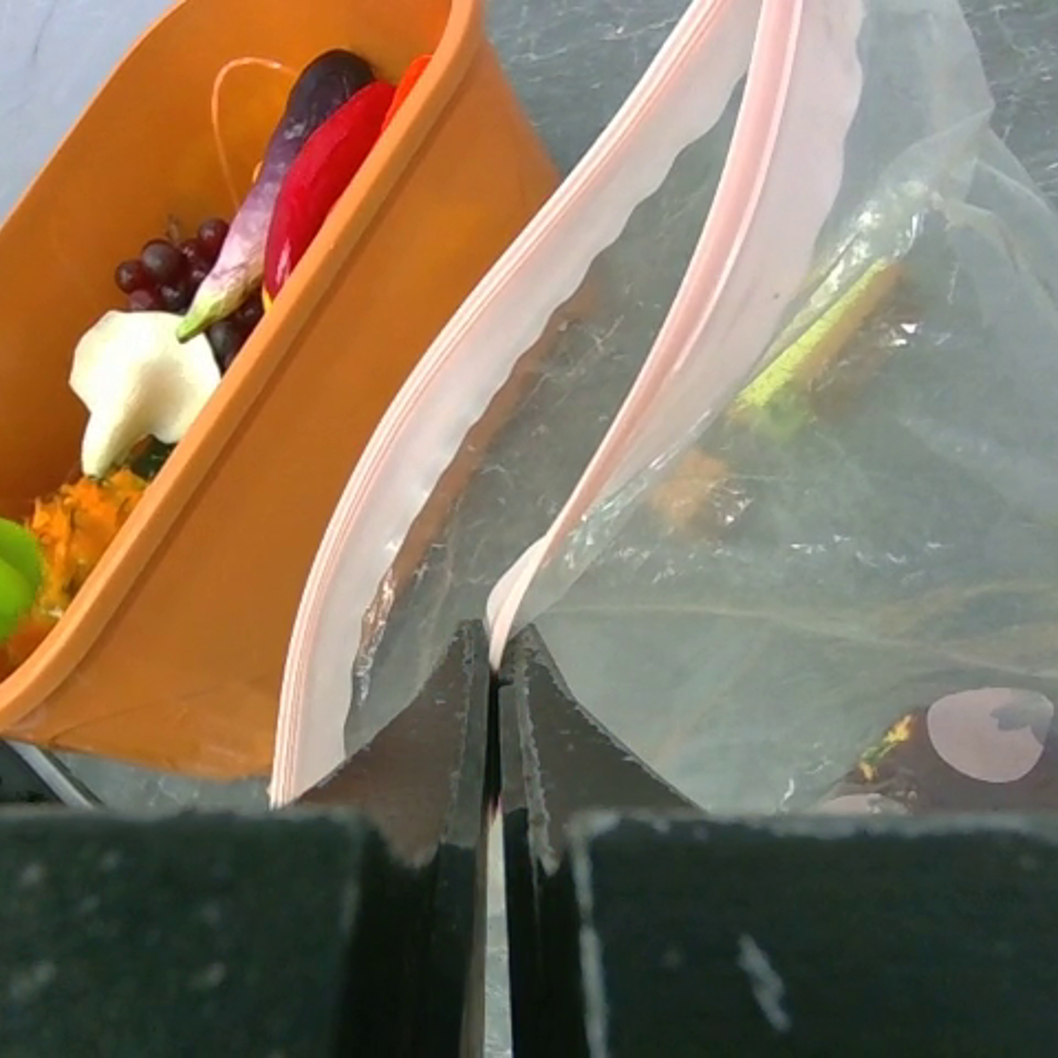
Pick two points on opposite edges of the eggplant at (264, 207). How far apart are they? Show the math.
Real size ~ 16.3 cm
Edge pixels: (195, 334), (349, 54)
Size in pixels = sqrt((349 - 195)**2 + (334 - 54)**2) = 320 px
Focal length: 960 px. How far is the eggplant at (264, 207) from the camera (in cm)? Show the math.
Depth = focal length * real size / size in pixels = 960 * 16.3 / 320 = 48.9 cm
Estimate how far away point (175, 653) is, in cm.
36.0
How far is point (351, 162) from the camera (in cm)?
43.9
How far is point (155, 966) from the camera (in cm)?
3.1
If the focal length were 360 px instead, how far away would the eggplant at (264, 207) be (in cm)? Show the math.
Depth = focal length * real size / size in pixels = 360 * 16.3 / 320 = 18.3 cm
